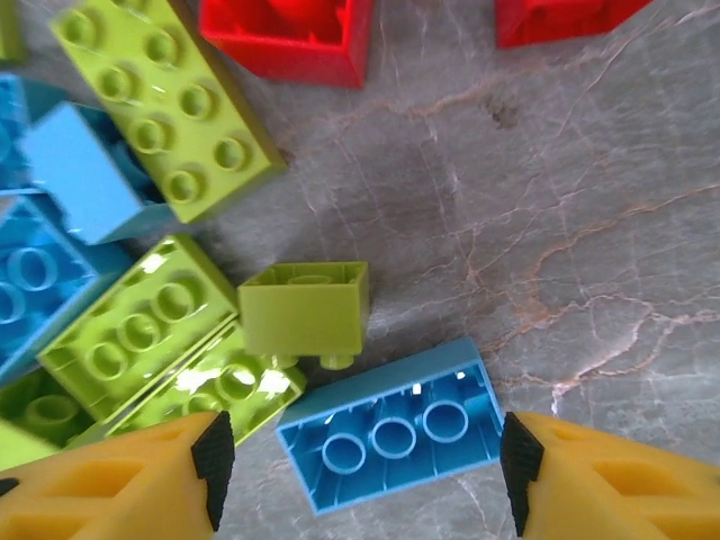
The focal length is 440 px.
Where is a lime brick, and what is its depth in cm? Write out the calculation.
Location: (161, 81)
Edge pixels: (118, 125), (220, 60)
Size in pixels = √((220 - 118)² + (125 - 60)²) = 121 px
True size ≈ 3.3 cm
Distance from the camera = focal length × true size / size in pixels = 440 × 3.3 / 121 = 12.0 cm
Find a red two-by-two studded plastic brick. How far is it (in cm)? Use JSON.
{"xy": [313, 42], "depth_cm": 9.2}
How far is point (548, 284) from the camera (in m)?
0.138
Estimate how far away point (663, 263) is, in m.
0.134
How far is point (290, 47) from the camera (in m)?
0.094
